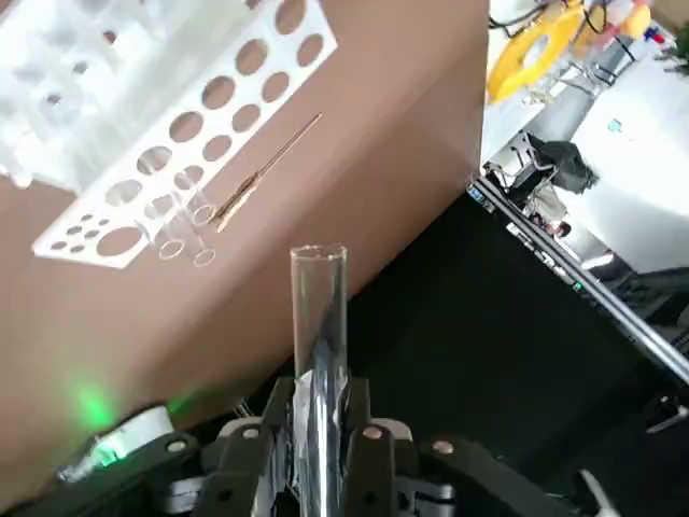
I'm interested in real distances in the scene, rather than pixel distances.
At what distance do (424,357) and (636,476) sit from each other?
2.202 feet

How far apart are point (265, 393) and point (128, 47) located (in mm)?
1395

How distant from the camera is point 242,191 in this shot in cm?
51.2

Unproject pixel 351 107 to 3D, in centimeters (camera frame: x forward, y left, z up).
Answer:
(53.8, -0.6, 20.3)

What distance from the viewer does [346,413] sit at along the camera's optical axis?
132mm

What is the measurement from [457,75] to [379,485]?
0.715 m

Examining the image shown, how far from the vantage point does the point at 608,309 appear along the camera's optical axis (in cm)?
120.8

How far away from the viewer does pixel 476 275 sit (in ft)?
4.500

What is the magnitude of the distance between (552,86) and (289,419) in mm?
1067

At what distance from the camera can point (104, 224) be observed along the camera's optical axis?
0.279m

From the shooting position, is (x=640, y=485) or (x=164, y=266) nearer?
(x=164, y=266)

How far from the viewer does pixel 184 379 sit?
89.9cm

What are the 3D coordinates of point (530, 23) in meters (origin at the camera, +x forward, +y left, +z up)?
(0.719, -0.319, 0.419)

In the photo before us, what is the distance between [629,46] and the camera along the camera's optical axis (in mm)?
955

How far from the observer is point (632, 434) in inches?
46.98

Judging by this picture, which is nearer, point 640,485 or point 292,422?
point 292,422

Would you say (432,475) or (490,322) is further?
(490,322)
